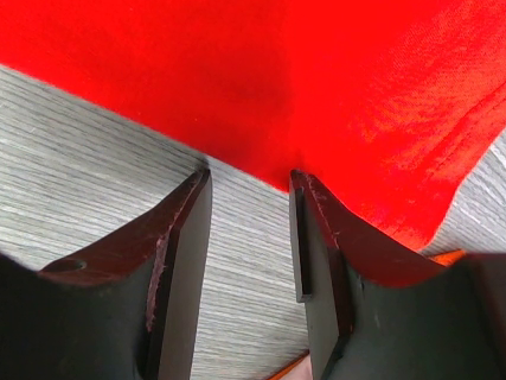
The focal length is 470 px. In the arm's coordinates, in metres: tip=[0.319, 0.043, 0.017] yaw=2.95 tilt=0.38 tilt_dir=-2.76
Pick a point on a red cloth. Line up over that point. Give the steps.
Red cloth: at (344, 13)
Spot straight below the gripper: (244, 173)
Offset right in the picture ≈ 0.029 m
Offset up in the picture ≈ 0.052 m
Picture right, in the arm's axes = (cos(yaw), sin(yaw)) = (cos(2.95), sin(2.95)) = (-0.982, 0.190)
Picture up, in the arm's axes = (-sin(yaw), cos(yaw)) = (-0.190, -0.982)
Move = offset right × picture right + offset up × picture up = 0.029 × (-0.982, 0.190) + 0.052 × (-0.190, -0.982) = (-0.038, -0.046) m
Goal = tip + move = (0.319, 0.043) + (-0.038, -0.046) = (0.281, -0.003) m
Distance to move = √((-0.038)² + (-0.046)²) = 0.060 m
Lined up to begin with (within 0.02 m)? 0.060 ≥ 0.02, so no
